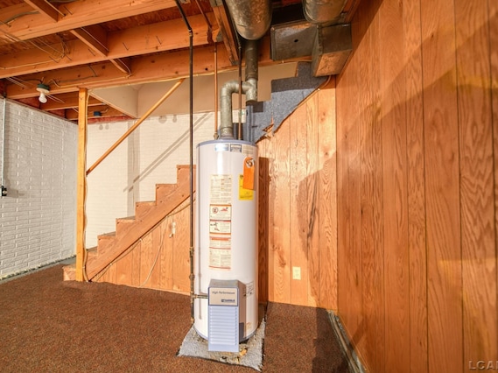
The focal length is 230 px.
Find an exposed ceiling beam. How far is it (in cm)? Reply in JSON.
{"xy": [137, 69], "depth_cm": 229.6}
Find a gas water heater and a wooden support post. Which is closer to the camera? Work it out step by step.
Gas water heater: at (227, 242), depth ~ 151.1 cm
Wooden support post: at (81, 183), depth ~ 242.4 cm
Compare the depths: 151.1 < 242.4
Closer: gas water heater
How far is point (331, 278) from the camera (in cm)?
186.1
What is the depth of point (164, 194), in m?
2.217
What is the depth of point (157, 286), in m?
2.227
